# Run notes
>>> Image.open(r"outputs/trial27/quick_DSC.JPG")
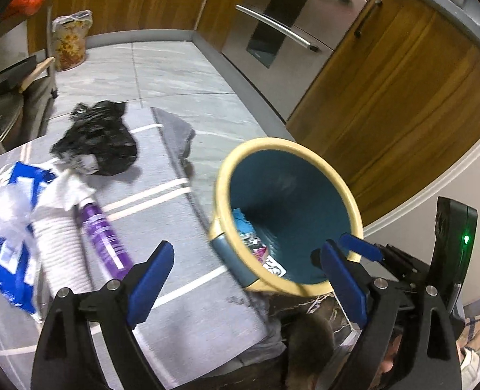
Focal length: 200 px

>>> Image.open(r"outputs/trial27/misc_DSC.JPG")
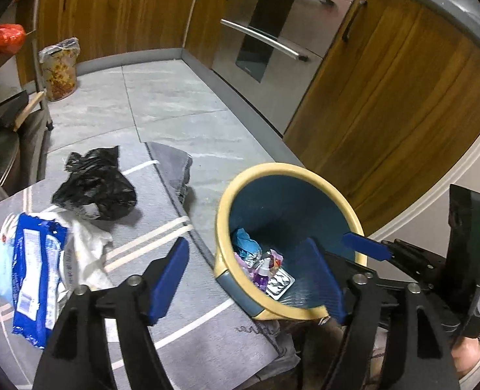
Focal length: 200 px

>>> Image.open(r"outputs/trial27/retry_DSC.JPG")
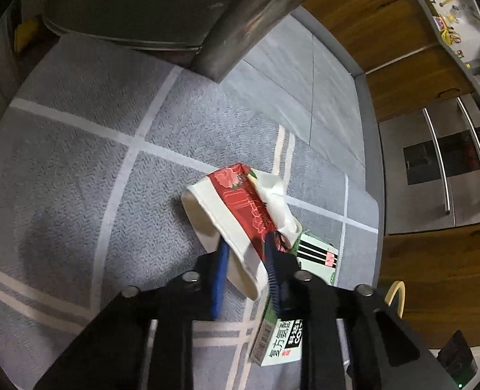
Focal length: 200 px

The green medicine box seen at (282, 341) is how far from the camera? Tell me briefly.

Its depth is about 13.6 cm.

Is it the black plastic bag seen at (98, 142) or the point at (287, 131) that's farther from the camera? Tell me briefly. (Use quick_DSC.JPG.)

The point at (287, 131) is deeper.

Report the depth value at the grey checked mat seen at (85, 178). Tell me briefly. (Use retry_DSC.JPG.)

It's roughly 9.4 cm from the lens.

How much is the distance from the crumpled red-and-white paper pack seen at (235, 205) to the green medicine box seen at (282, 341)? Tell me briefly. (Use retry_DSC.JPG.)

Estimated: 12.7 cm.

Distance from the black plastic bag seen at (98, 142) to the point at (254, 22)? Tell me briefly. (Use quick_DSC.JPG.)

Somewhere around 81.4 cm.

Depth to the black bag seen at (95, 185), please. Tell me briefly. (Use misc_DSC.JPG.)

The depth is 18.9 cm.

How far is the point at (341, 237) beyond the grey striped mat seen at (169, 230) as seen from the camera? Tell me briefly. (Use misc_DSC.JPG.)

The point at (341, 237) sits 8.4 cm further back.

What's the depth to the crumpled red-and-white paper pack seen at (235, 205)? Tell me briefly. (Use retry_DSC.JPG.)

Maybe 12.1 cm.

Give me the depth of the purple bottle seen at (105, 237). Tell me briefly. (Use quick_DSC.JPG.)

Approximately 17.0 cm.

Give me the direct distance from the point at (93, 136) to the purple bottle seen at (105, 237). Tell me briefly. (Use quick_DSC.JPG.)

11.1 cm or so.

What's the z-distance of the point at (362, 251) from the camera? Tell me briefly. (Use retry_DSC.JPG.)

Depth: 25.5 cm.

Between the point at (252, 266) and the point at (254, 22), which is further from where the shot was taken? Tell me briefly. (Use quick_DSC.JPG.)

The point at (254, 22) is the farther one.

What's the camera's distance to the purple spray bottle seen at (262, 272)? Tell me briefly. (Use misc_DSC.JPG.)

Maybe 41.9 cm.

